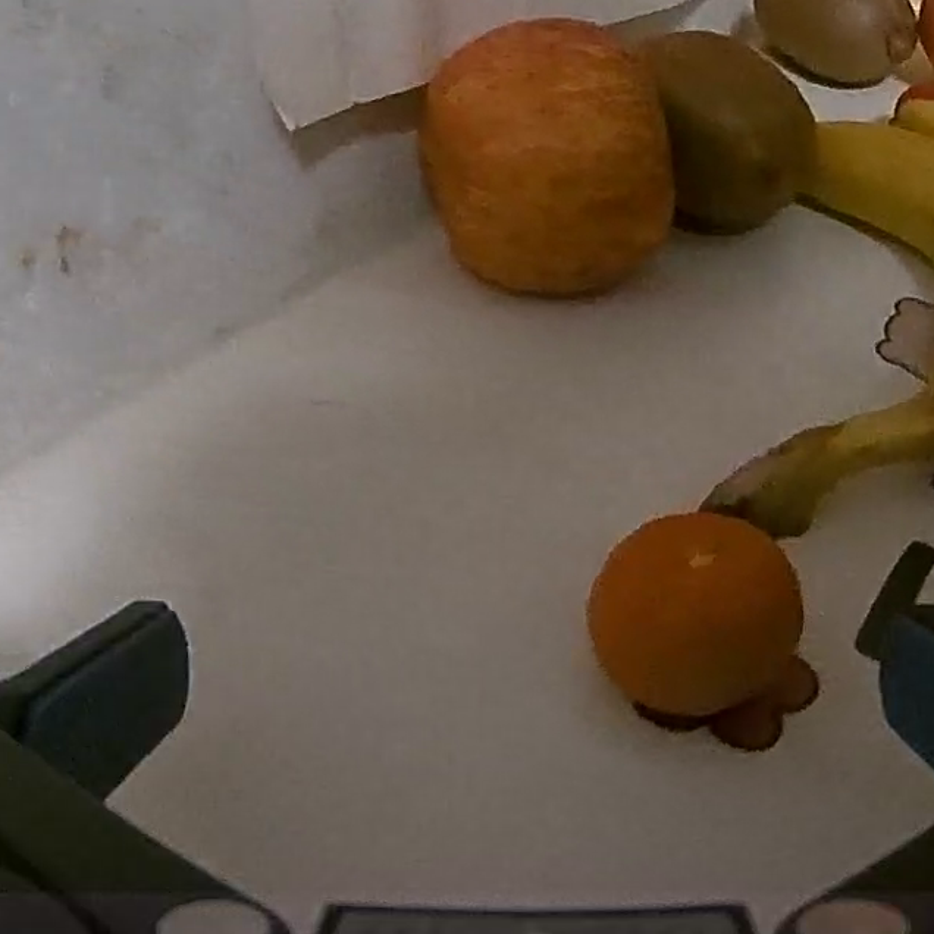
**Question:** Give a pixel on a kiwi, and its distance along the optical axis in meters. If it isn't there, say "NOT_FOUND".
**Answer:** x=732, y=132, 0.273 m

**Question:** At which pixel can you see the apple, and how far away, in meters? If it isn't there, say "NOT_FOUND".
**Answer:** x=548, y=159, 0.236 m

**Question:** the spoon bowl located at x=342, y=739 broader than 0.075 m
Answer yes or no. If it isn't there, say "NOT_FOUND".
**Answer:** NOT_FOUND

**Question:** Find a small orange. Give the pixel, then the depth in meters. If it isn't there, say "NOT_FOUND".
**Answer:** x=695, y=610, 0.159 m

